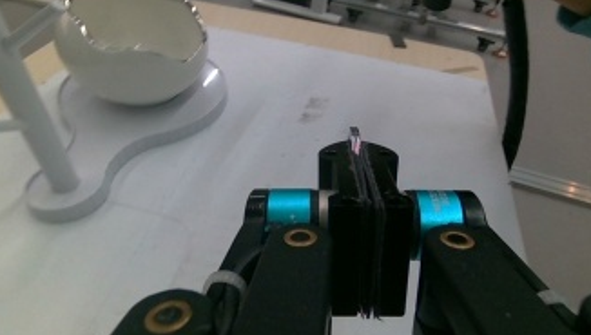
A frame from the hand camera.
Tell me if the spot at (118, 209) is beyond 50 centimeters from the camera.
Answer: no
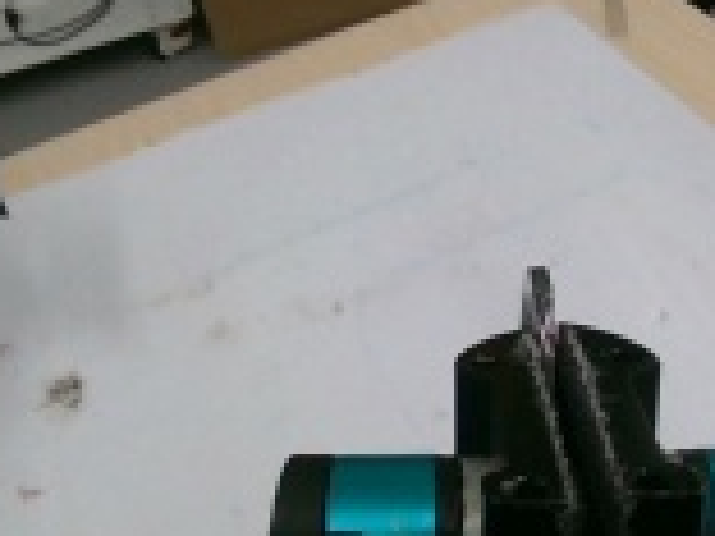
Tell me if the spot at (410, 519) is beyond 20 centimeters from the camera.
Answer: no
